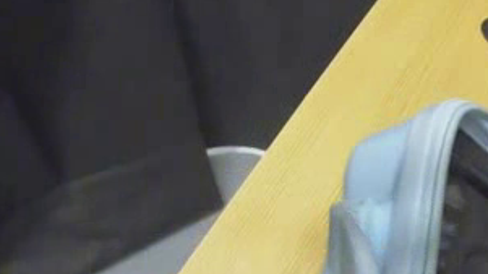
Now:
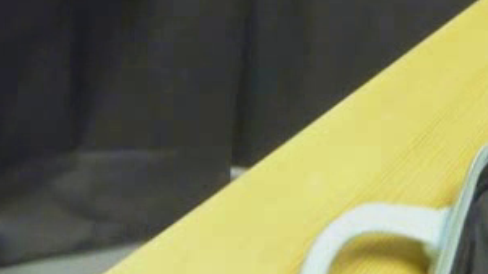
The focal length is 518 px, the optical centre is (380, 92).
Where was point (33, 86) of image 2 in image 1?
[0, 151]
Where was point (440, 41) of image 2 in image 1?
[357, 47]
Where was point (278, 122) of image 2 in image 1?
[243, 102]
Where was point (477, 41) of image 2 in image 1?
[399, 34]
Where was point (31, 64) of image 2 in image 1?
out of view
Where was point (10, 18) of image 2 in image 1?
out of view
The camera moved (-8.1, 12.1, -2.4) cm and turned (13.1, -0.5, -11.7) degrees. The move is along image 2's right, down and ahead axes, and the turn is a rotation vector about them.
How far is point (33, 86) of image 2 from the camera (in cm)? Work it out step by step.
In image 1: (0, 151)
Lens distortion: too large to triangulate
Estimated depth ≈ 57.8 cm
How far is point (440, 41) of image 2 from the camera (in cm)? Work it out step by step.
In image 1: (357, 47)
Lens distortion: too large to triangulate
Estimated depth ≈ 52.8 cm
